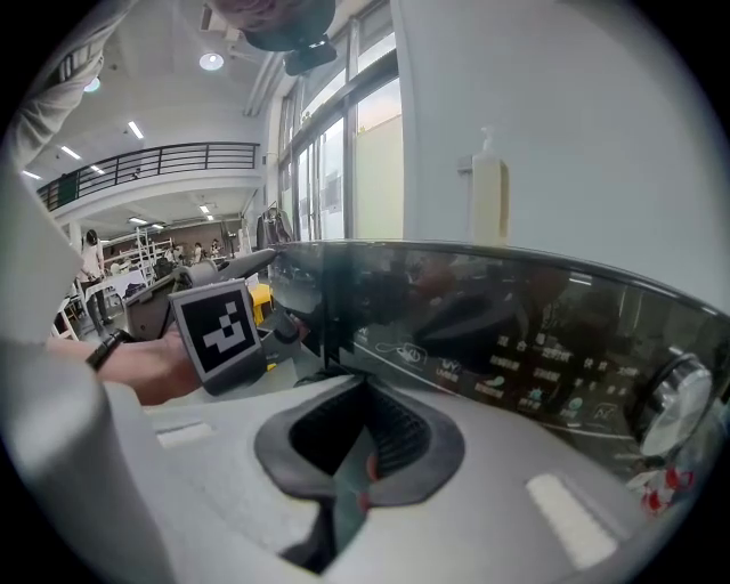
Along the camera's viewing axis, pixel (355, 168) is 1.64 m out.
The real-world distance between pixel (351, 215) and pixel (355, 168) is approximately 0.52 m.
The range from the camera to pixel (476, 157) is 0.30 m.
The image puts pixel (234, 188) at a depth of 3.56 m.
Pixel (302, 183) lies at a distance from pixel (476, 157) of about 3.02 m.
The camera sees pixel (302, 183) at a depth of 2.55 m.
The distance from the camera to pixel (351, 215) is 1.81 m.
